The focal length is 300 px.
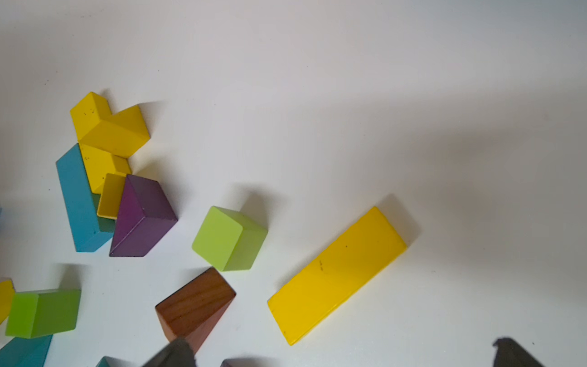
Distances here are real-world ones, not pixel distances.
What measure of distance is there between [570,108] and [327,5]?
0.19 m

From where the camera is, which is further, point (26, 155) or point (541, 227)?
point (26, 155)

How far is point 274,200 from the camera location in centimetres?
22.8

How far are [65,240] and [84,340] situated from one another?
0.284 ft

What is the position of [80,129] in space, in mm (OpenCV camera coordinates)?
(-193, -47, 314)

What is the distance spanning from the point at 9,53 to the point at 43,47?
6.1cm

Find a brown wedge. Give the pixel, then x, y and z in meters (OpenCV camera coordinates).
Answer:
(196, 306), at (-0.063, 0.076, 0.214)

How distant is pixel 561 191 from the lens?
15.2cm

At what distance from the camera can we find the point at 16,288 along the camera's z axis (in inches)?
12.73

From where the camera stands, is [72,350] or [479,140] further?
[72,350]

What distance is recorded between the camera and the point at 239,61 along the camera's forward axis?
10.67 inches

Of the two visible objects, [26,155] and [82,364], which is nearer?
[82,364]

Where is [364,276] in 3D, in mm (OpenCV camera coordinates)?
(43, 51, 175)

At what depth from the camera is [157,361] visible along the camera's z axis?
89 millimetres

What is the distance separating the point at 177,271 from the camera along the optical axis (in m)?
0.25

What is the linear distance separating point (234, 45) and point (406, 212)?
20.0 cm

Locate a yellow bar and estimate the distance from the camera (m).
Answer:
(338,274), 0.181 m

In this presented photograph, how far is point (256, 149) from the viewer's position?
244 mm

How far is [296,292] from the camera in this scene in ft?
0.62
